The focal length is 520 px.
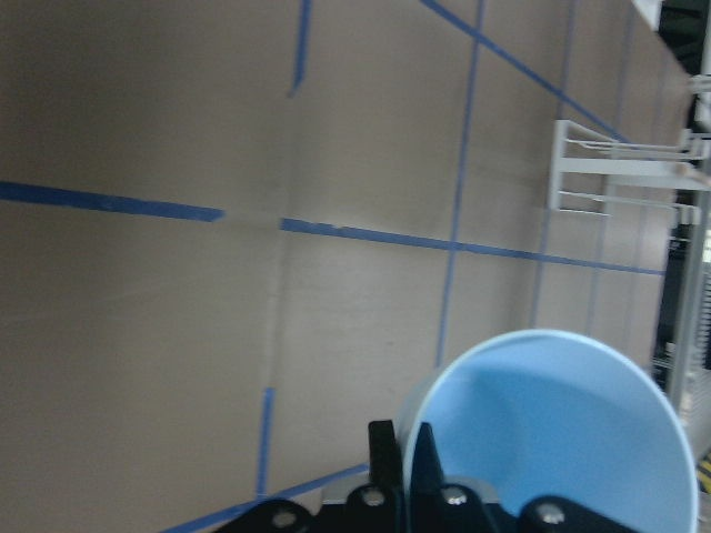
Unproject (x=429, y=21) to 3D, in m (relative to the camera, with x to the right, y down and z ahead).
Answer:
(0.070, -0.246, 0.513)

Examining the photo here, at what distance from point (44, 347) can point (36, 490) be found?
3.58 inches

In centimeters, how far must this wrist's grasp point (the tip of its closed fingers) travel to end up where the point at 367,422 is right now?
38.8

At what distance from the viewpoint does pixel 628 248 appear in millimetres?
1064

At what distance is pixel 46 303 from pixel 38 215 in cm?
5.2

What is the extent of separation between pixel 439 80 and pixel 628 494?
45.4cm

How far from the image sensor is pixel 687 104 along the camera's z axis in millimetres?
1222

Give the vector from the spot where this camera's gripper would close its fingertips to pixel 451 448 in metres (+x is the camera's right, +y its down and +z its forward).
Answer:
(0.025, 0.015, 0.048)

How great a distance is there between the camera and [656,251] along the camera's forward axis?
1217mm

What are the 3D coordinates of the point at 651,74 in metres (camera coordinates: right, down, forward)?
(0.576, -0.381, 1.010)

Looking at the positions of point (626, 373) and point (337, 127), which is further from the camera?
point (337, 127)

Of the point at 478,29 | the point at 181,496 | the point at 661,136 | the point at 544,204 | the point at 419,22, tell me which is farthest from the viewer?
the point at 661,136

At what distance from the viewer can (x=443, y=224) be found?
580mm

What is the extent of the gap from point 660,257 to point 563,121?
2.252 feet

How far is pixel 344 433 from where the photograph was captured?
51.2cm

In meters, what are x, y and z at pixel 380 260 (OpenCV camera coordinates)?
(0.022, -0.008, 0.513)

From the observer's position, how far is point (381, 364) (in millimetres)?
537

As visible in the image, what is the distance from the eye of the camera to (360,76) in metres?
0.456

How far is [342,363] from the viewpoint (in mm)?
495

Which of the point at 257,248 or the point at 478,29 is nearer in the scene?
the point at 257,248

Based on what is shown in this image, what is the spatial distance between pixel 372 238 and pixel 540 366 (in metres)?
0.326

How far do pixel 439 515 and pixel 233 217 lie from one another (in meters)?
0.312

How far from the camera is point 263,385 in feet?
1.412

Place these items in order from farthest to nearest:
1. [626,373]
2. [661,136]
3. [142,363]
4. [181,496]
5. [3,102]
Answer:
1. [661,136]
2. [181,496]
3. [142,363]
4. [3,102]
5. [626,373]

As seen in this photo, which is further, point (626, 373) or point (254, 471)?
point (254, 471)

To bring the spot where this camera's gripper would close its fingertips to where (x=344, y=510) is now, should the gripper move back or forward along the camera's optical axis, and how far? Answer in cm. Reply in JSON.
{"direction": "back", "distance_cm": 5.0}

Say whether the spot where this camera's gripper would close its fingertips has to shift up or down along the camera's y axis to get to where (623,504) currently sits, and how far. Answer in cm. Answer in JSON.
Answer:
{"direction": "down", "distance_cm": 2.2}
